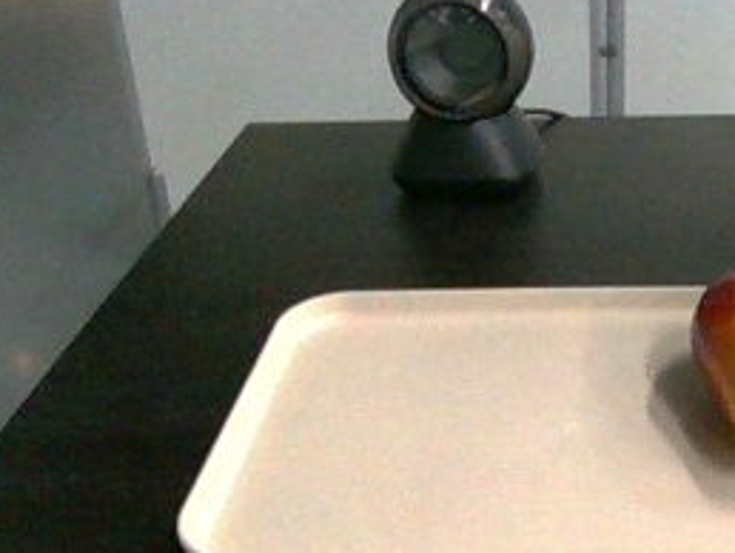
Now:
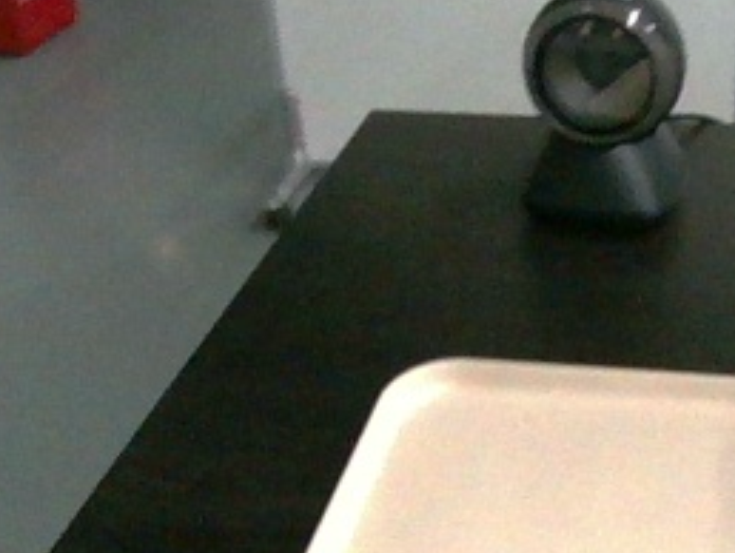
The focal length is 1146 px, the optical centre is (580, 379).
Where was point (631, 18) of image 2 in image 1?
[483, 4]
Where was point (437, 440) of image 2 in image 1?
[330, 355]
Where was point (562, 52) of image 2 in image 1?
[422, 39]
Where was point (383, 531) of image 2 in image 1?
[286, 422]
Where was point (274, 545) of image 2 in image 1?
[187, 440]
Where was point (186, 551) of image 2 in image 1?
[104, 451]
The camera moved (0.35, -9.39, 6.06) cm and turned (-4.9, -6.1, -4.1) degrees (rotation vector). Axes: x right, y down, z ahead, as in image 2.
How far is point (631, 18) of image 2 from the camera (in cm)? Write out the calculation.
Match in image 1: (483, 4)
Lens distortion: small
Without the rotation = (483, 4) rotated by (4.9, 6.1, 4.1) degrees = (635, -109)
Parallax in y = -109 − 18 = -127 px
Pixels from centre = -109 − 379 = -488 px
Depth = (focal length × move down − pixels from centre × move ahead) / parallax = (1146 × (-9.39) − (-488) × 6.06) / (-127) = (-10760.94 − (-2957.28)) / (-127) = -7803.66 / (-127) = 61.4 cm
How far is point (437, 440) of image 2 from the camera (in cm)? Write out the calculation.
Match in image 1: (330, 355)
Lens distortion: small
Without the rotation = (330, 355) rotated by (4.9, 6.1, 4.1) degrees = (460, 244)
Parallax in y = 244 − 440 = -196 px
Pixels from centre = 244 − 379 = -135 px
Depth = (focal length × move down − pixels from centre × move ahead) / parallax = (1146 × (-9.39) − (-135) × 6.06) / (-196) = (-10760.94 − (-818.1)) / (-196) = -9942.84 / (-196) = 50.7 cm
